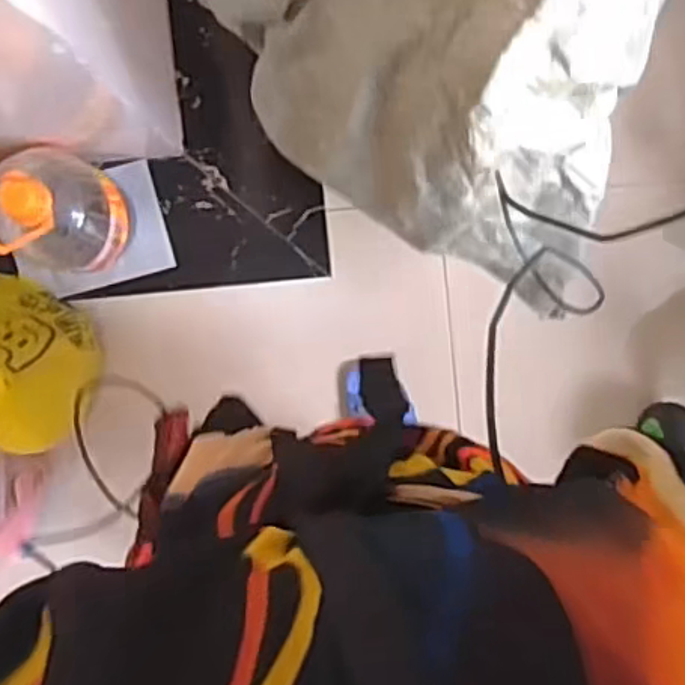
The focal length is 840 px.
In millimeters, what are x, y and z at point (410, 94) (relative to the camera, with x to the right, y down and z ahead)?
(54, -198, 667)

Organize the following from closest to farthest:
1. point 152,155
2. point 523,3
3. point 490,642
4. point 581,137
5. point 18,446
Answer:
point 490,642 < point 523,3 < point 581,137 < point 18,446 < point 152,155

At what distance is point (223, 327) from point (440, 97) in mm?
883

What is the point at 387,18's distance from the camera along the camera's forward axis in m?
0.62

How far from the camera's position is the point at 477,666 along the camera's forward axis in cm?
24.2

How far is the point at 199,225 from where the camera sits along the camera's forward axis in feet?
4.58

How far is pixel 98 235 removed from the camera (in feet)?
3.91

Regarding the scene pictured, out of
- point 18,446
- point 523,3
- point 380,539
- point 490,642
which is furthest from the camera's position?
point 18,446

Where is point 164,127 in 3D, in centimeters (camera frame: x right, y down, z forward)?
(-28.2, -34.4, 135.8)

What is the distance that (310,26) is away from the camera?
2.399 feet

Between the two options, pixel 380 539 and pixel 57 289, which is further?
pixel 57 289

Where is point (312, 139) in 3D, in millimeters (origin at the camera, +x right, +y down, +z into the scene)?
(-30, -202, 839)

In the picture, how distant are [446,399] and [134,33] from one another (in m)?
0.75

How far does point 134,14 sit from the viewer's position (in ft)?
4.15

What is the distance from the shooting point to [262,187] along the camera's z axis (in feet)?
4.53

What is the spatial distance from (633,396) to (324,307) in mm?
541

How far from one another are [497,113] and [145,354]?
1.01 meters

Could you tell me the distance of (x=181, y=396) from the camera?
1501 mm

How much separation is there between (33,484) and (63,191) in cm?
45.6

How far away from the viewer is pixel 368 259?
1.40 meters

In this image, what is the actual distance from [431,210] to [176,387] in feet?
2.60

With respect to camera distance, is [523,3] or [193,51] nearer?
[523,3]

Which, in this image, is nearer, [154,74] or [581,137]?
[581,137]
